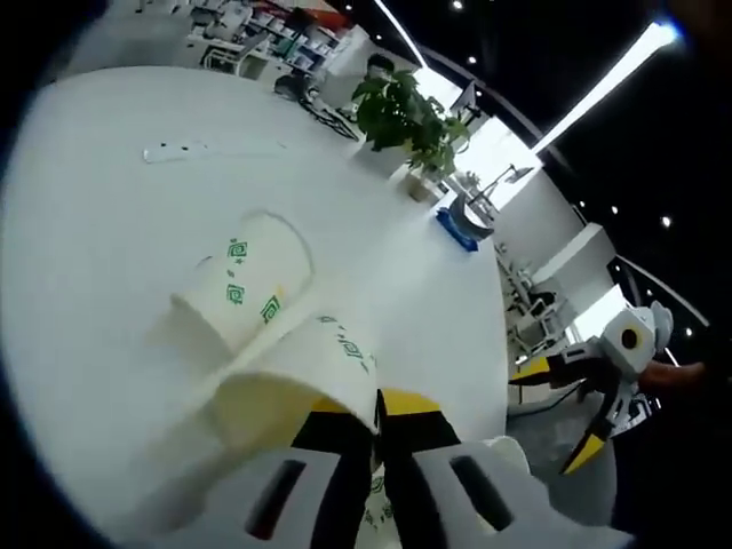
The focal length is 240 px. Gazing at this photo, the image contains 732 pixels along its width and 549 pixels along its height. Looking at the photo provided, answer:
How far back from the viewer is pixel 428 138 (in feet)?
1.861

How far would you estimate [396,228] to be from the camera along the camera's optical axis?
464 millimetres

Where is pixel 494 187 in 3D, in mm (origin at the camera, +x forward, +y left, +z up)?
(2569, -1498, 1054)

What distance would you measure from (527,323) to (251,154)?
3564mm

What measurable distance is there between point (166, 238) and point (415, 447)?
224 millimetres

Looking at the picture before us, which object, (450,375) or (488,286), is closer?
(450,375)

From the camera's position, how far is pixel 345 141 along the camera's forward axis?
681mm

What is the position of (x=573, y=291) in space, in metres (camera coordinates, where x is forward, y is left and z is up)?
(3.587, -4.010, -0.359)

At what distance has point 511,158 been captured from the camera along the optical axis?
3962mm

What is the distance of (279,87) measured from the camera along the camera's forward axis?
2.062ft

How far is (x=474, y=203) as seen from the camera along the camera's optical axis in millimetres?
2920

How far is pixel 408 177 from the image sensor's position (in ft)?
2.366

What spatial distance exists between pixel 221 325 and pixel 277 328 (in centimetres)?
7.9

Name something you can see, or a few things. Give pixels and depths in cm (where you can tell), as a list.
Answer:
- white power strip [172,150]
- potted plant [405,109]: 50.6 cm

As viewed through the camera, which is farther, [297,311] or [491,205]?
[491,205]

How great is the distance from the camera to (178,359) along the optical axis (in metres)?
0.112

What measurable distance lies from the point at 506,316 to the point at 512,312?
0.756ft

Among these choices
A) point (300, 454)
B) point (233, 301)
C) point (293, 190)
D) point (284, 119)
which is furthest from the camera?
point (284, 119)
